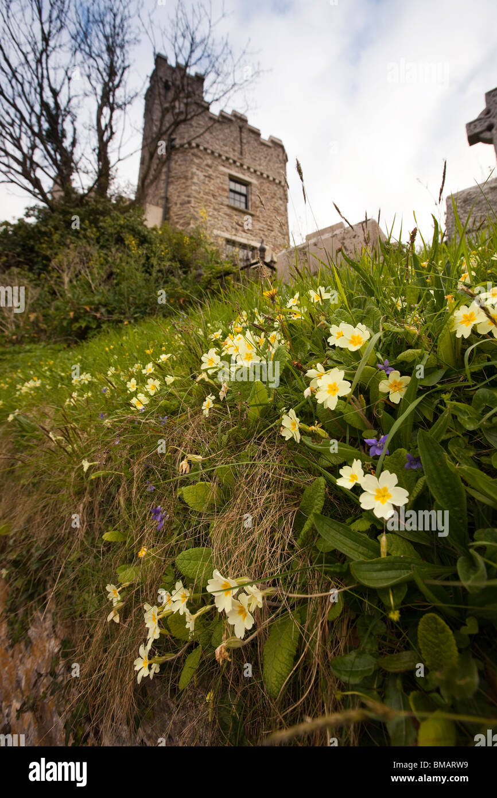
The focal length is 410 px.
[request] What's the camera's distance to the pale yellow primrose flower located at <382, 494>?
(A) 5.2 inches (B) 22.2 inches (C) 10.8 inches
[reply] (C)
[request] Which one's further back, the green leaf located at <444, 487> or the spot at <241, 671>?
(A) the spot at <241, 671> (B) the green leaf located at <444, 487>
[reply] (A)
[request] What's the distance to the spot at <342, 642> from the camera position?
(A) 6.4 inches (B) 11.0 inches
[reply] (B)
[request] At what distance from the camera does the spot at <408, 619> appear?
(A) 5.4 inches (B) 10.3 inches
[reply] (B)
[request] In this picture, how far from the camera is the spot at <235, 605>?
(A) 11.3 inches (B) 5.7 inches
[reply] (A)
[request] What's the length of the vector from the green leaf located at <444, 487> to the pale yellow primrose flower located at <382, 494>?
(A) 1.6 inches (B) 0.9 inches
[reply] (A)
